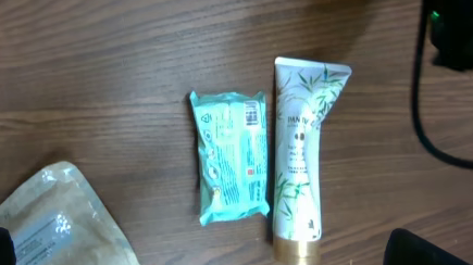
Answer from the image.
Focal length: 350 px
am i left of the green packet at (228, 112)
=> Yes.
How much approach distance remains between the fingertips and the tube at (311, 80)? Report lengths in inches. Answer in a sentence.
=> The gripper's remaining advance to be level with the tube at (311, 80) is 10.7in.
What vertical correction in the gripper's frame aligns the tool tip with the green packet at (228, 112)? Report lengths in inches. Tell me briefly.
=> Move the gripper 2.8in down.
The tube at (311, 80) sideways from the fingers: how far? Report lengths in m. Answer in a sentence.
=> Seen from the wrist camera, the tube at (311, 80) is offset from the fingertips by 0.120m right.
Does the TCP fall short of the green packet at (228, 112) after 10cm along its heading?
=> Yes.
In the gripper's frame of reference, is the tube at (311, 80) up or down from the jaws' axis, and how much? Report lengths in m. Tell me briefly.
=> It's 0.047m down.
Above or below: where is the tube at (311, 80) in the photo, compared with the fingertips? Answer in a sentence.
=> The tube at (311, 80) appears above the fingertips in the photo.
